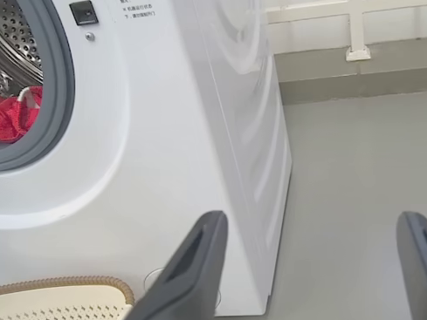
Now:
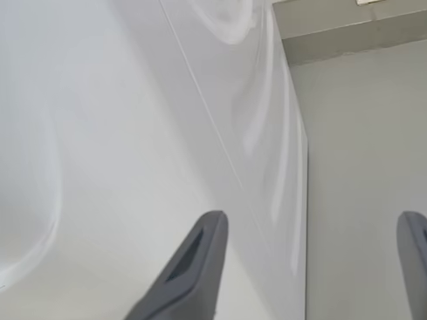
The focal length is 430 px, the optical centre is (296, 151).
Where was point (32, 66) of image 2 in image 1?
[129, 65]
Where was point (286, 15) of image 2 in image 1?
[285, 63]
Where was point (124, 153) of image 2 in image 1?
[169, 123]
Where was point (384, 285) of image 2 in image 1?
[335, 268]
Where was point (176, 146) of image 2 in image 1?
[201, 122]
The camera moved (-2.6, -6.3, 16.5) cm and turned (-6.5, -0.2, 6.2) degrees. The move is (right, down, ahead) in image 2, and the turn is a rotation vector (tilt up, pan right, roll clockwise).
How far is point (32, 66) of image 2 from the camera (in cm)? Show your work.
In image 1: (129, 65)
Lens distortion: small
Without the rotation = (129, 65) rotated by (6.5, 0.2, -6.2) degrees = (115, 32)
Parallax in x = 115 − 32 = 83 px
Pixels from centre = 115 − 296 = -181 px
Depth = (focal length × move right − pixels from centre × move ahead) / parallax = (430 × (-2.6) − (-181) × 16.5) / 83 = (-1118 − (-2986.5)) / 83 = 1868.5 / 83 = 22.5 cm
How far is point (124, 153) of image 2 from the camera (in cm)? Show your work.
In image 1: (169, 123)
Lens distortion: small
Without the rotation = (169, 123) rotated by (6.5, 0.2, -6.2) degrees = (164, 88)
Parallax in y = 88 − 153 = -65 px
Pixels from centre = 88 − 151 = -63 px
Depth = (focal length × move down − pixels from centre × move ahead) / parallax = (430 × (-6.3) − (-63) × 16.5) / (-65) = (-2709 − (-1039.5)) / (-65) = -1669.5 / (-65) = 25.7 cm
